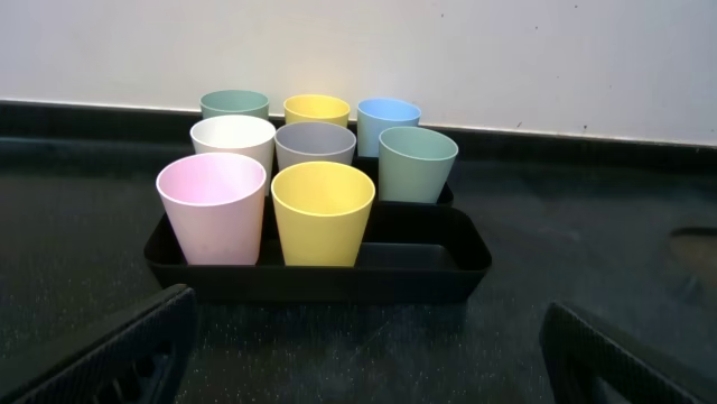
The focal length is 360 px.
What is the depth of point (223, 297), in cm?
27.4
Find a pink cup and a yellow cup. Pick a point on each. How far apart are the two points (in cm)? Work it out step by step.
Pink cup: pixel (213, 183), depth ≈ 28.8 cm
Yellow cup: pixel (322, 190), depth ≈ 29.5 cm
Gap in the image plane ≈ 8.6 cm
Depth gap = 29.5 − 28.8 = 0.7 cm
Distance = √(gap in the image plane² + depth gap²) = √(8.6² + 0.7²) = 8.6 cm
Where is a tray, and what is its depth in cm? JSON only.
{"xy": [424, 256], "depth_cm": 34.2}
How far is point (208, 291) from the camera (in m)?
0.267
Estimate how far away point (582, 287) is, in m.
0.328
